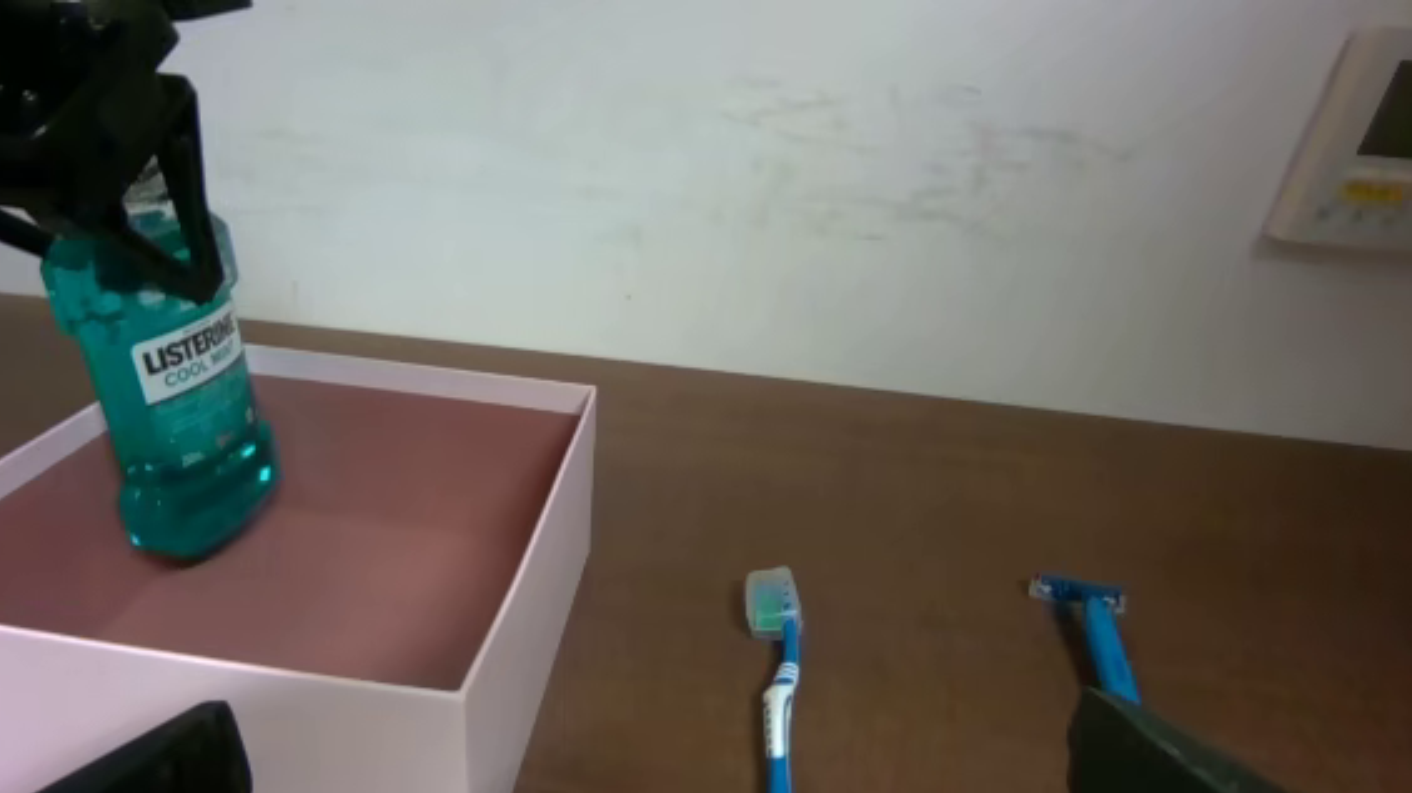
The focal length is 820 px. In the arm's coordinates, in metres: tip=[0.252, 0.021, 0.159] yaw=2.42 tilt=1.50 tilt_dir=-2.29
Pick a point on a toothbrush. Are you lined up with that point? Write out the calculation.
Toothbrush: pixel (772, 586)
Spot straight below the gripper: below the picture
Error right in the picture: about 0.073 m
Error up in the picture: about 0.232 m
Picture right, in the arm's axes = (cos(yaw), sin(yaw)) = (cos(2.42), sin(2.42)) = (-0.751, 0.661)
Picture up, in the arm's axes = (-sin(yaw), cos(yaw)) = (-0.661, -0.751)
Move = error right * picture right + error up * picture up = 0.073 * (-0.751, 0.661) + 0.232 * (-0.661, -0.751) = (-0.208, -0.126) m
Target = tip + move = (0.252, 0.021) + (-0.208, -0.126) = (0.044, -0.105) m
Distance to move = sqrt((-0.208)^2 + (-0.126)^2) = 0.243 m
Lined up (within 0.02 m)? 0.243 >= 0.02, so no
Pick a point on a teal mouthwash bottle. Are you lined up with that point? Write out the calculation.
Teal mouthwash bottle: pixel (158, 341)
Spot straight below the gripper: below the picture
Error right in the picture: about -0.178 m
Error up in the picture: about 0.218 m
Picture right, in the arm's axes = (cos(yaw), sin(yaw)) = (cos(2.42), sin(2.42)) = (-0.751, 0.661)
Picture up, in the arm's axes = (-sin(yaw), cos(yaw)) = (-0.661, -0.751)
Move = error right * picture right + error up * picture up = -0.178 * (-0.751, 0.661) + 0.218 * (-0.661, -0.751) = (-0.010, -0.281) m
Target = tip + move = (0.252, 0.021) + (-0.010, -0.281) = (0.242, -0.260) m
Distance to move = sqrt((-0.010)^2 + (-0.281)^2) = 0.281 m
Lined up (within 0.02 m)? 0.281 >= 0.02, so no
